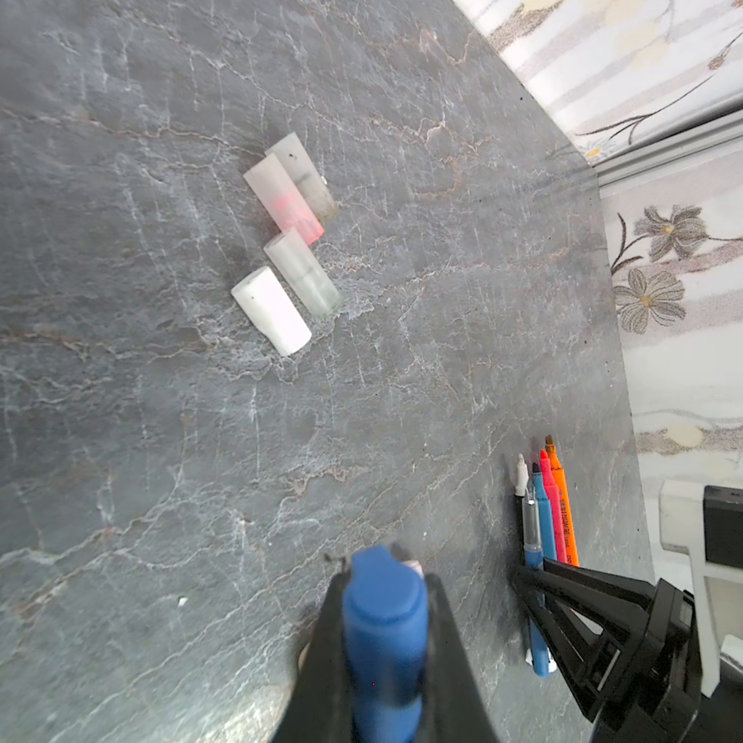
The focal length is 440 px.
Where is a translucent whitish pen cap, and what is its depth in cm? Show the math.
Position in the image: (262, 298)
Edges: (247, 276), (300, 348)
Size in pixels = √((300 - 247)² + (348 - 276)²) = 89 px
True size ≈ 3.2 cm
Distance = focal length × true size / size in pixels = 440 × 3.2 / 89 = 15.8 cm
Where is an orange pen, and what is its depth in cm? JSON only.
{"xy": [556, 469], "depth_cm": 36.3}
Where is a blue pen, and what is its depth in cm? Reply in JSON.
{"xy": [530, 502], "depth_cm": 31.1}
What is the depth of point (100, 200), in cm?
13.6
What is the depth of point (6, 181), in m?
0.119
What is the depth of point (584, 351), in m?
0.502
